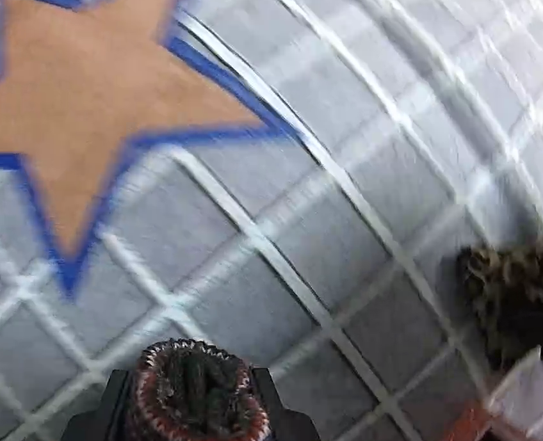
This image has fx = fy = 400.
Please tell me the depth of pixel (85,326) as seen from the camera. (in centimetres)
12 centimetres
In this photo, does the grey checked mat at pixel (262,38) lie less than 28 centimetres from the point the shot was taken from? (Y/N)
Y
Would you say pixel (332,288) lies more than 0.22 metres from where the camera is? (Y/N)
N
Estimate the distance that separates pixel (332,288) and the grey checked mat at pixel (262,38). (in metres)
0.09 metres
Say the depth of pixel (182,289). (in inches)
5 inches
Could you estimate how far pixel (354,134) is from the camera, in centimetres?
13 centimetres
